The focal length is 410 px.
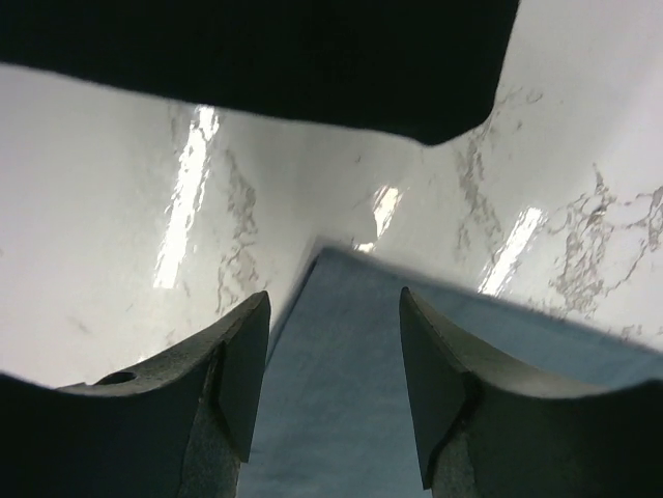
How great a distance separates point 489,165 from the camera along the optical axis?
166mm

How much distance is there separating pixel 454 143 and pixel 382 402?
135 millimetres

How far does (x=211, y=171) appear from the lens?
0.507 ft

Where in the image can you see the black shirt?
(259, 52)

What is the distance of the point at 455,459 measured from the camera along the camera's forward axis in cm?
7.7

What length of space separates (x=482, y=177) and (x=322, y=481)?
19.1cm

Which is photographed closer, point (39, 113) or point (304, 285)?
point (39, 113)

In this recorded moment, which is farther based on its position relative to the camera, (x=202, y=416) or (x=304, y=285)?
(x=304, y=285)

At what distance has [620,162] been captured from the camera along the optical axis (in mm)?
172

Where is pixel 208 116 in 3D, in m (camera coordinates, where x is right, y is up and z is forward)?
(-0.047, 0.048, 0.146)

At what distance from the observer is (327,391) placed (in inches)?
8.12

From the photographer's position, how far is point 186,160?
0.152m

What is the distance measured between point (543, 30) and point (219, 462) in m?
0.172

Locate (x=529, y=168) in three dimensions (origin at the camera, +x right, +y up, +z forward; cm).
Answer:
(8.1, 3.4, 16.9)

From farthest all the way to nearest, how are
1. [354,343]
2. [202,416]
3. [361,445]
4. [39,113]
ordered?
[361,445] > [354,343] > [39,113] > [202,416]

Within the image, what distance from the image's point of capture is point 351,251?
175 millimetres

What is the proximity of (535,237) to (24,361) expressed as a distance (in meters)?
0.237

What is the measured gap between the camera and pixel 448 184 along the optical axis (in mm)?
167
